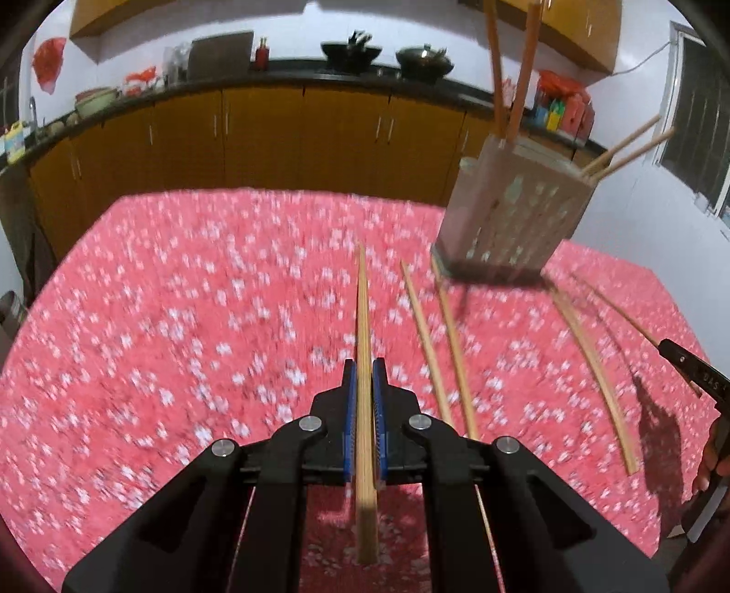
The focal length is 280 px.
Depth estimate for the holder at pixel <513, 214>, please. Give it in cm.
Around 22.1cm.
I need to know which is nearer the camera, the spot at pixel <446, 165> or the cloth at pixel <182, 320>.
That would be the cloth at pixel <182, 320>.
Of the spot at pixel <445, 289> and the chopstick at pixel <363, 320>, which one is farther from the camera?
Farther: the spot at pixel <445, 289>
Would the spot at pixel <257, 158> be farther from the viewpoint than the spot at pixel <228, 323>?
yep
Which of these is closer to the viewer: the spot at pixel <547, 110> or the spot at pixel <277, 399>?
The spot at pixel <277, 399>.
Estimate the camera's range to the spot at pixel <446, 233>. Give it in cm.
It's roughly 27.2cm from the lens.
